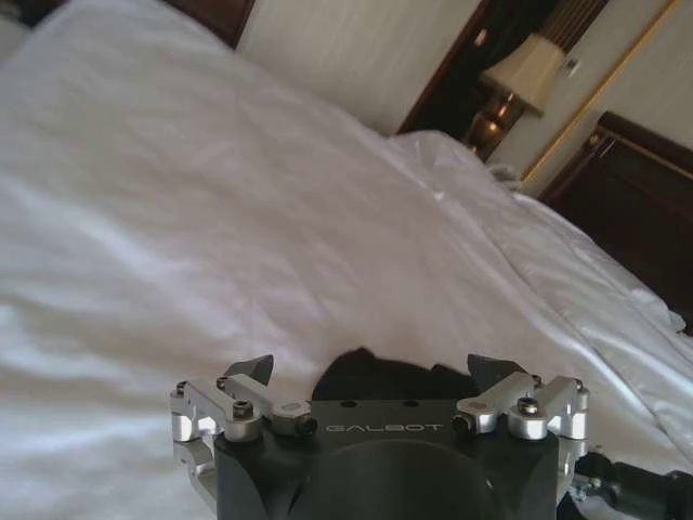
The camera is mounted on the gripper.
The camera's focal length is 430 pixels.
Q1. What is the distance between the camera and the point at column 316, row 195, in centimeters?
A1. About 73.2 cm.

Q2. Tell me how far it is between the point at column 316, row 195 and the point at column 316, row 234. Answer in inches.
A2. About 5.5 in.

